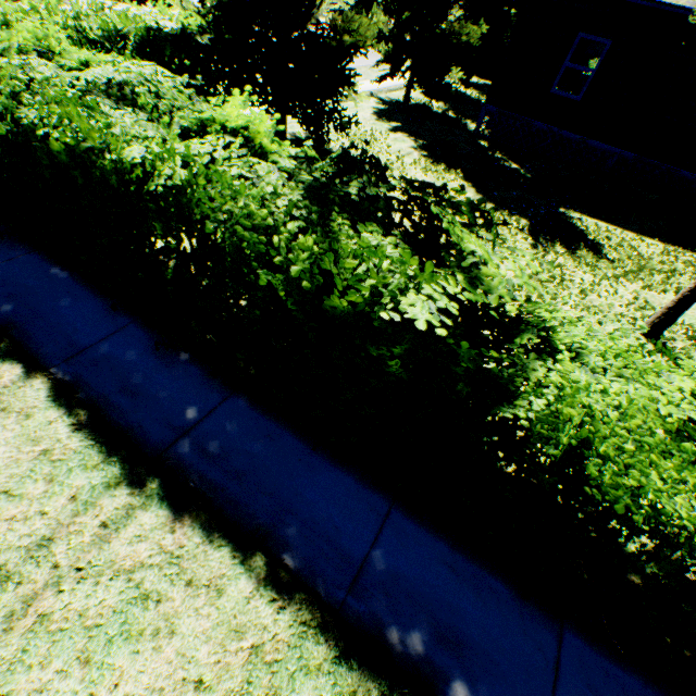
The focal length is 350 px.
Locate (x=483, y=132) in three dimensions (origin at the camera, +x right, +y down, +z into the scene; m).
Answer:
(5.55, -8.85, 14.27)

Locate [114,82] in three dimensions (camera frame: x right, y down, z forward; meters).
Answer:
(-2.69, -3.07, 4.02)

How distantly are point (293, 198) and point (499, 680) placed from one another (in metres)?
4.31

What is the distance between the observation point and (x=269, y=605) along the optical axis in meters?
2.88

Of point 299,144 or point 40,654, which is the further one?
point 299,144

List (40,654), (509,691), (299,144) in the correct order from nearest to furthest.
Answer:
(40,654)
(509,691)
(299,144)

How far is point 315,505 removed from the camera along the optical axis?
3.48 m

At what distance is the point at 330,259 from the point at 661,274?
9.97 m

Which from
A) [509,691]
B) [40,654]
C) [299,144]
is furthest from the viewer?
[299,144]

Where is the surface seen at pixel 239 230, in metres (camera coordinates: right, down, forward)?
(-0.83, -0.91, 2.68)

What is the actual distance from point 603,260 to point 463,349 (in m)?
8.17

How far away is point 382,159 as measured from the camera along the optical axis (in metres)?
10.5

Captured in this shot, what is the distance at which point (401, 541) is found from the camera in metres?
3.39

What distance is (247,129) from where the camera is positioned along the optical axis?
352 centimetres

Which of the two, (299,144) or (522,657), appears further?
(299,144)

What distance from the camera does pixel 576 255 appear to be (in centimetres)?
844

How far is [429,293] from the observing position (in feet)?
7.53

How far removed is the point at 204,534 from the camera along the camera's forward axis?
3143 millimetres

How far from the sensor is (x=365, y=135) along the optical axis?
11.6 m

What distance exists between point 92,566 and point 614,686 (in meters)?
4.46

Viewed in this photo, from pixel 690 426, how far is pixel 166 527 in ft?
14.2

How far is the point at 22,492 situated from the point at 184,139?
158 inches

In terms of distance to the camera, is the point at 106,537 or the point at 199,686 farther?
the point at 106,537
